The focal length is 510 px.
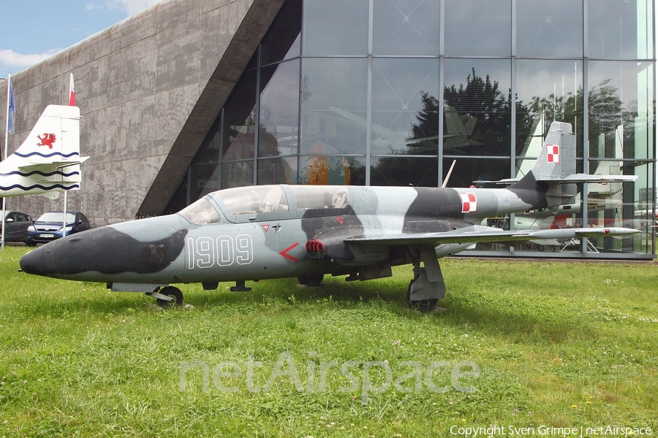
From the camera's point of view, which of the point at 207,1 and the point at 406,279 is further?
the point at 207,1

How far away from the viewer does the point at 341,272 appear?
8.33m

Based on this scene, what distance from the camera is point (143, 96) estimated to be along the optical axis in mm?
19906

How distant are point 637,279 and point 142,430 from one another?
11.3 m

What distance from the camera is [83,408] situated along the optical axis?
137 inches

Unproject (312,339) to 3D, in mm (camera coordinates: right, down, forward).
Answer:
(-173, 1276, 5328)

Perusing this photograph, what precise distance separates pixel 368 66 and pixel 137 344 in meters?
13.1

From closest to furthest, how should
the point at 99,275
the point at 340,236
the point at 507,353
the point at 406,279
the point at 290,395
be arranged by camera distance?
the point at 290,395 < the point at 507,353 < the point at 99,275 < the point at 340,236 < the point at 406,279

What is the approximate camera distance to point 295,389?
3943mm

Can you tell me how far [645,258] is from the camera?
51.4 feet

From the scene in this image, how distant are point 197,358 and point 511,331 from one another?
155 inches

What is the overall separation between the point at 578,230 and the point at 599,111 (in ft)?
37.7

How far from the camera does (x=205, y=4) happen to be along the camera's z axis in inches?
702

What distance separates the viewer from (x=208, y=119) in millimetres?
19141

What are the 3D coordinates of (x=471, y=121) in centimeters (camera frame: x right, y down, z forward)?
(447, -307, 1588)

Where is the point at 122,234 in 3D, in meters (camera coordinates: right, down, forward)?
(-2.65, 0.20, 6.50)

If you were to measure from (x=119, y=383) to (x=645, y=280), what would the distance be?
36.7 ft

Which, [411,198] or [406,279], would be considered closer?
[411,198]

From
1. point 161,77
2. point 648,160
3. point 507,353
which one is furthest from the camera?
point 161,77

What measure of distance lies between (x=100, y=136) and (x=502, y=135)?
16.4 m

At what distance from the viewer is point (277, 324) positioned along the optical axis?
5945mm

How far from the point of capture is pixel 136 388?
12.7ft

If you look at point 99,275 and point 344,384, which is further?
point 99,275
